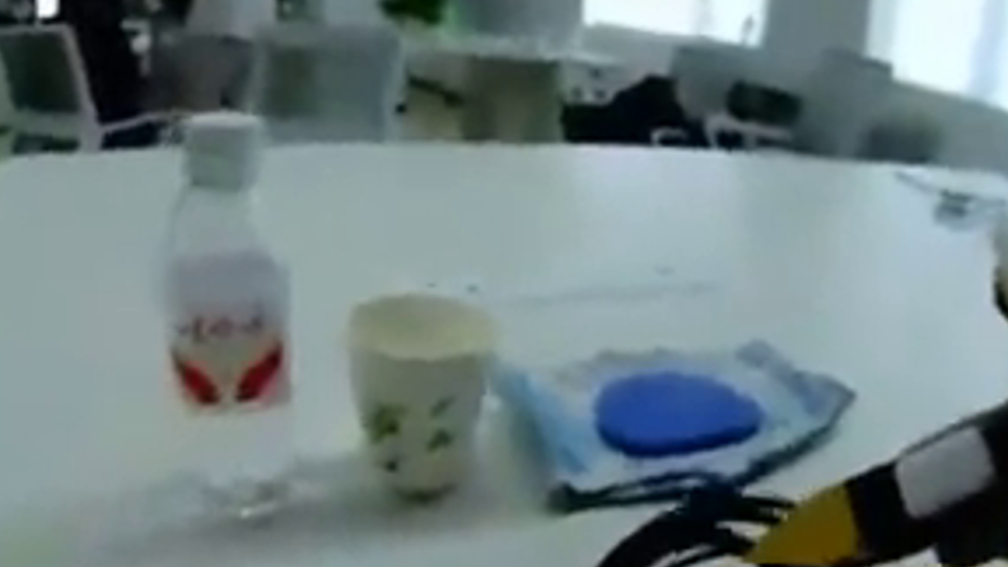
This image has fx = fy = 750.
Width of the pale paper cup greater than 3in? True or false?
False.
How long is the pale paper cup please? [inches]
3.9in.
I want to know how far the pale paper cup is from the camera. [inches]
13.4in.
